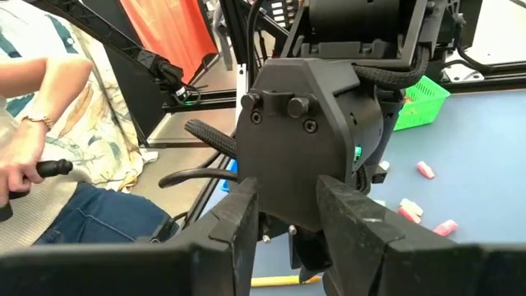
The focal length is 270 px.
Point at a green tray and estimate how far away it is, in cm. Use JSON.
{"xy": [426, 94], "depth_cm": 45.7}
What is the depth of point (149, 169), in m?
2.045
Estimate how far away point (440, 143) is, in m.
0.408
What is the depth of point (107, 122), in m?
1.865
